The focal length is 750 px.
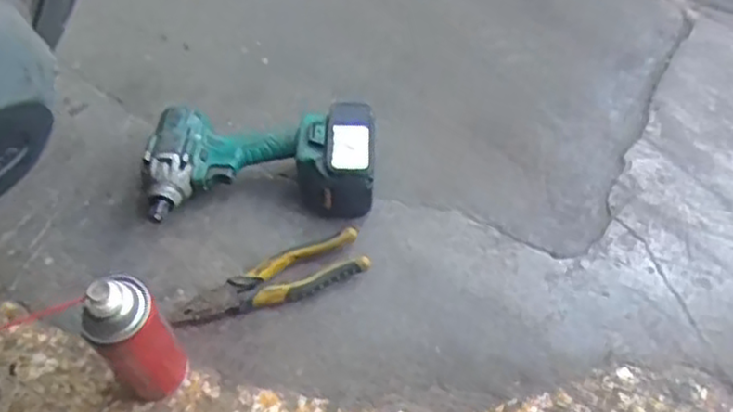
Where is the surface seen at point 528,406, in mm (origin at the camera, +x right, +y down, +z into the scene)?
(149, 185, 686)

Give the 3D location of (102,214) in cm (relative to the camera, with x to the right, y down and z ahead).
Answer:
(-28.1, 0.9, 79.4)

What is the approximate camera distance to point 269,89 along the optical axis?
3.003 ft

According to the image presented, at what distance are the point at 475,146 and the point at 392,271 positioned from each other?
19.9cm

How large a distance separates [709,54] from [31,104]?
0.867 meters

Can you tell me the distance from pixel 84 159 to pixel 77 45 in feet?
0.595

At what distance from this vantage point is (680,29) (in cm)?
109.6

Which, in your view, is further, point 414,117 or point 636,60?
point 636,60

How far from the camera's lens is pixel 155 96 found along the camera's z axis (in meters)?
0.901

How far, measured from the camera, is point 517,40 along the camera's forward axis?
99.3 centimetres

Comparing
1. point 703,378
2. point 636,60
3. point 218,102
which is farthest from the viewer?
point 636,60

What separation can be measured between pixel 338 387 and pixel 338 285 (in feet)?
0.349

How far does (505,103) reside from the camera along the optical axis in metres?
0.926

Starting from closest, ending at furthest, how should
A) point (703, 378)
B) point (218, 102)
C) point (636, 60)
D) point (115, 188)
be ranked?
1. point (703, 378)
2. point (115, 188)
3. point (218, 102)
4. point (636, 60)

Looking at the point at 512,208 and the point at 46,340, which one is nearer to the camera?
the point at 46,340

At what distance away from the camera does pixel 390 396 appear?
2.256 ft

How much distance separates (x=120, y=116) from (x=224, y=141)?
16.0cm

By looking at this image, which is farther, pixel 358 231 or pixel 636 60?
pixel 636 60

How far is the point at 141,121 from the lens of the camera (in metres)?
0.877

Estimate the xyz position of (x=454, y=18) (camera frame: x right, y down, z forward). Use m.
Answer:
(0.120, -0.257, 1.020)

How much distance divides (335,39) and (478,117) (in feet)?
0.707

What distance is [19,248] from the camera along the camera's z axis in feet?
2.543

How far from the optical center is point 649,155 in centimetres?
89.0
